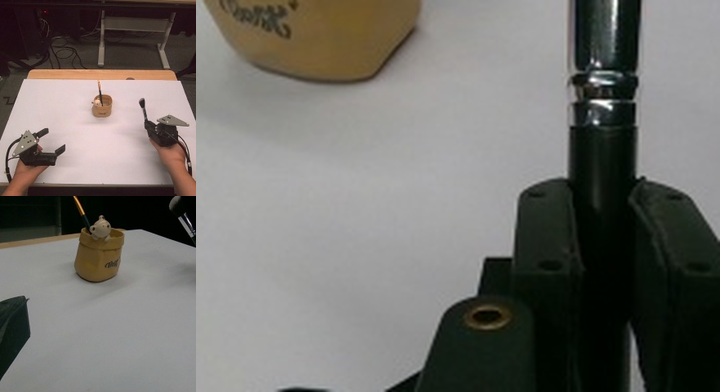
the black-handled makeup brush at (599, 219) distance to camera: 8.3 centimeters.
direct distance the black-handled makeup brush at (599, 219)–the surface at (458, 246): 10.6 centimeters.
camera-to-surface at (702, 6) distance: 25.2 centimeters.
